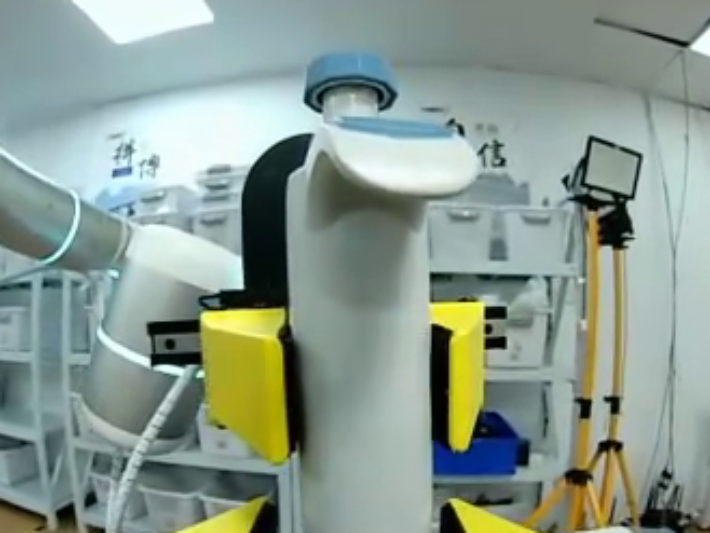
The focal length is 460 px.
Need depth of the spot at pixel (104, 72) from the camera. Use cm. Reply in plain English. In this image, the depth of the spot at pixel (104, 72) is roughly 233.5 cm.
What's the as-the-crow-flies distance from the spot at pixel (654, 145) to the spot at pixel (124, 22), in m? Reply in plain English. The Euclidean distance from the spot at pixel (654, 145) to the spot at pixel (124, 22) measures 3.023 m.
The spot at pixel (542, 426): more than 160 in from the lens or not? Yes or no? No
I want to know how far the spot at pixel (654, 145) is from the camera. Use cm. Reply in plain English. The spot at pixel (654, 145) appears at a camera distance of 228.7 cm.
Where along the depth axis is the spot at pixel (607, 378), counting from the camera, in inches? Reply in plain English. Relative to the camera, the spot at pixel (607, 378) sits at a depth of 81.4 in.
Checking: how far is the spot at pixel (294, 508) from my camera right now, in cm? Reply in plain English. The distance from the camera to the spot at pixel (294, 508) is 168.4 cm.
